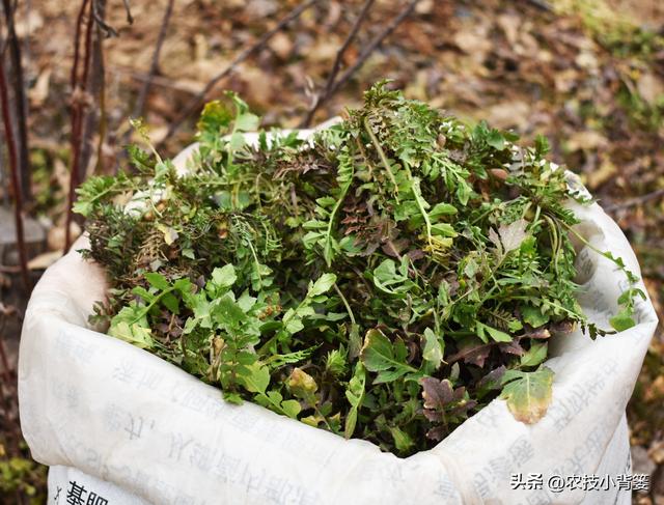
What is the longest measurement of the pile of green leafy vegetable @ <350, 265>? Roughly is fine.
~43 cm
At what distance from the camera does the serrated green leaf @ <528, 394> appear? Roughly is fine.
~79 cm
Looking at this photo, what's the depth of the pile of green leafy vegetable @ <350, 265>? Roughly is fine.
~88 cm
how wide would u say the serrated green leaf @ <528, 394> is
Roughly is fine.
~4 cm
